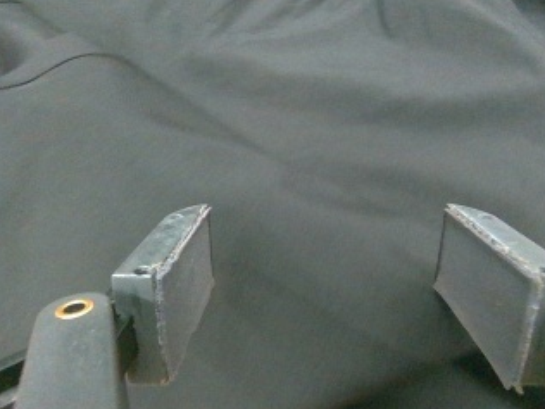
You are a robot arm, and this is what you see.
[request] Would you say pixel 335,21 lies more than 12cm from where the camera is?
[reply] yes
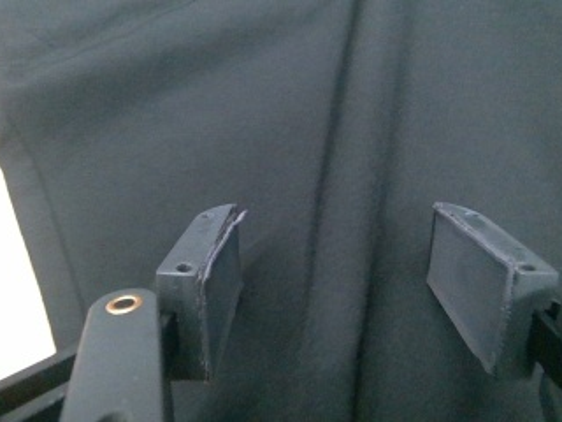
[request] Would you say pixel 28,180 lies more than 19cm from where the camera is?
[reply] no
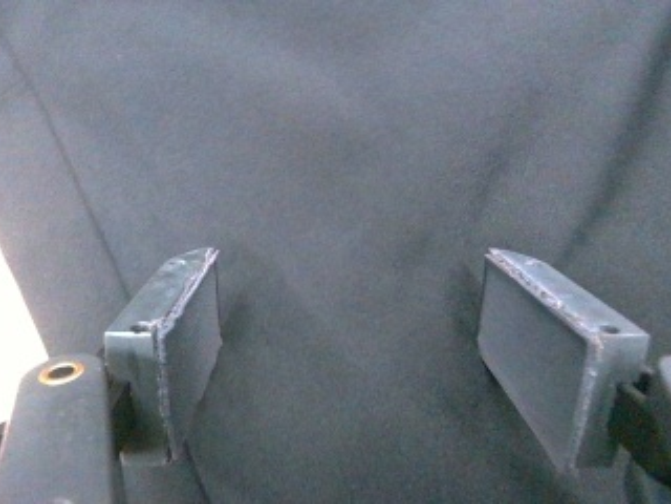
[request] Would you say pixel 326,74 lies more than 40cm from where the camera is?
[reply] no
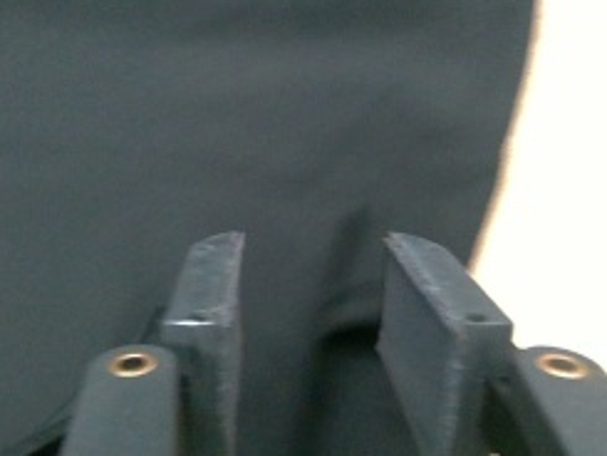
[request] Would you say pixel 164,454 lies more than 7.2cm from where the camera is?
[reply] no
